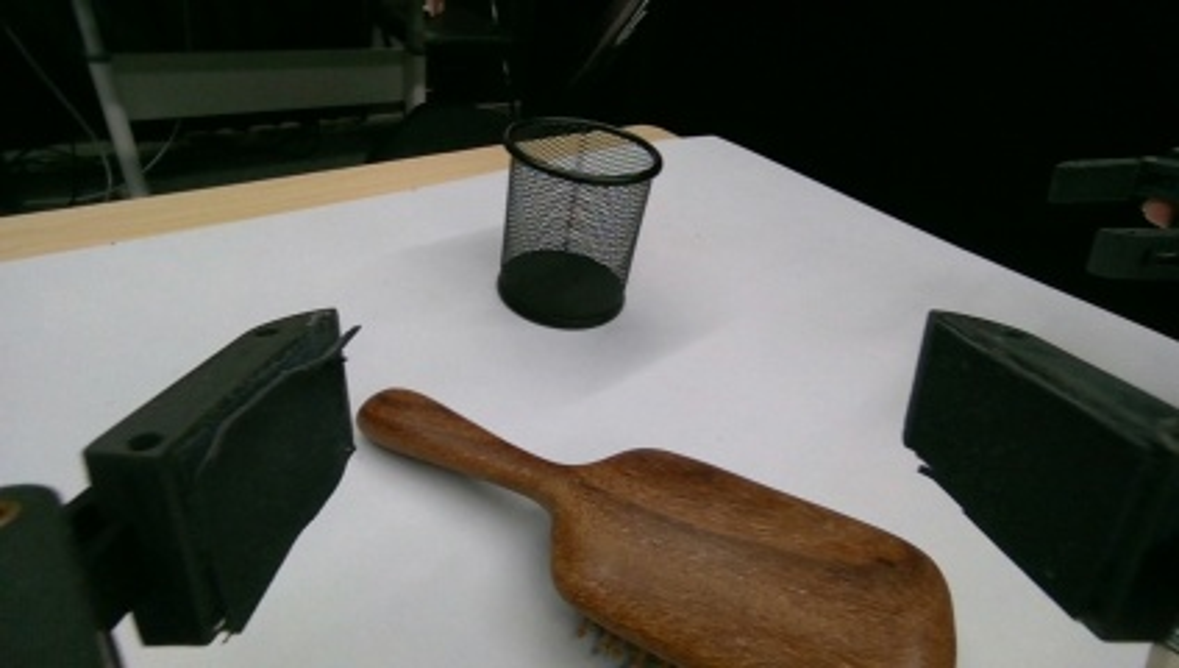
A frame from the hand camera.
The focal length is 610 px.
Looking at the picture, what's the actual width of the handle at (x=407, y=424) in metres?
0.022 m.

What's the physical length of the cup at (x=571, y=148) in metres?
0.127 m.

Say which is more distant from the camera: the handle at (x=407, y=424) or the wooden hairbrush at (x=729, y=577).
The handle.

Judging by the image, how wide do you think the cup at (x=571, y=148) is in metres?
0.074 m.

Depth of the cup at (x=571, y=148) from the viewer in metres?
0.375 m.

